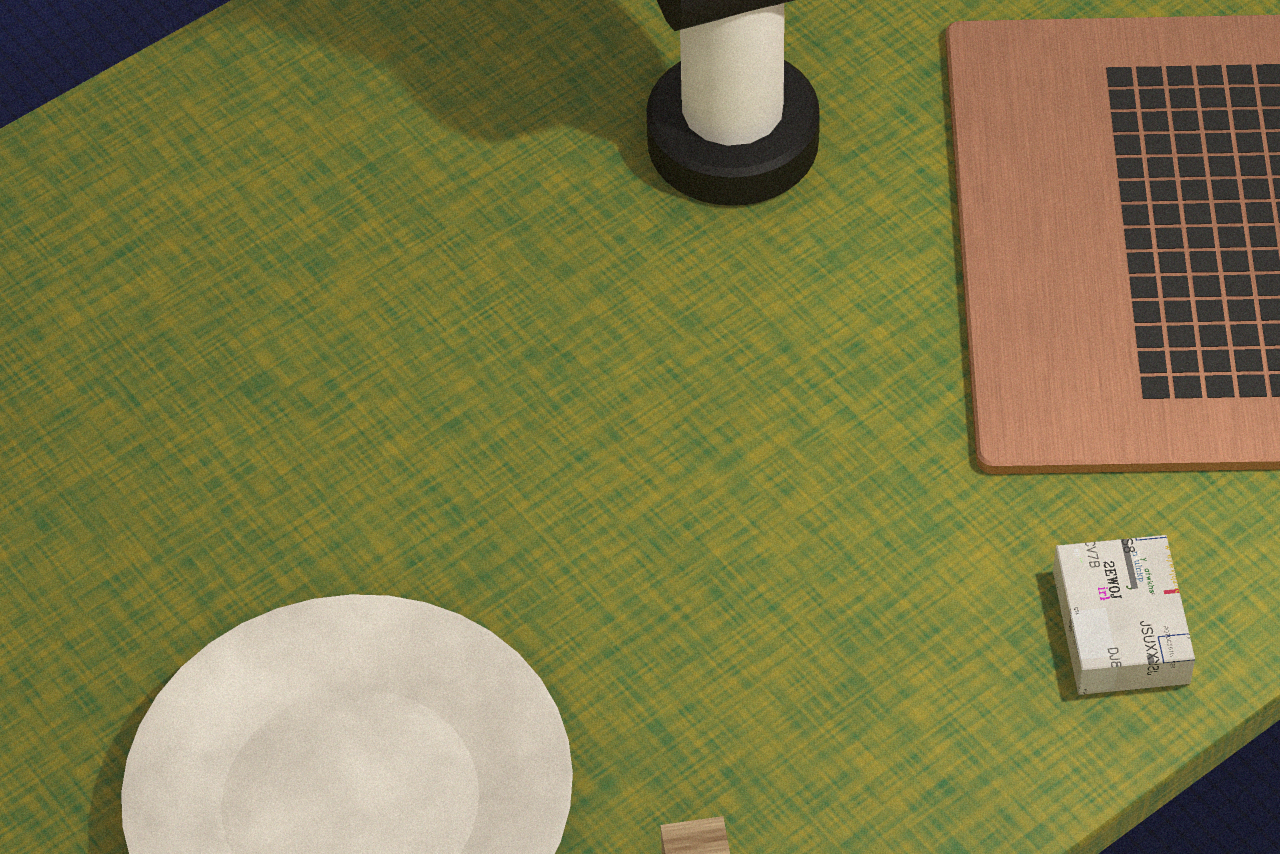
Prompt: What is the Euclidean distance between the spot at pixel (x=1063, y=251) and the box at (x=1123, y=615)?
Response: 0.9 ft.

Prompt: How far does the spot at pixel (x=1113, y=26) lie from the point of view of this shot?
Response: 7.2 ft.

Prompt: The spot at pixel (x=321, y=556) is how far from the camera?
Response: 6.5 ft.

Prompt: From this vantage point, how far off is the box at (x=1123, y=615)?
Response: 6.2 ft.

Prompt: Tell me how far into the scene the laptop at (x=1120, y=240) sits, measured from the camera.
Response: 6.8 ft.

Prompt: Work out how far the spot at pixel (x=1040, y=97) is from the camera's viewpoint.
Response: 7.1 ft.

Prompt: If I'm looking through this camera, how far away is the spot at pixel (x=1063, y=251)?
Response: 6.8 ft.

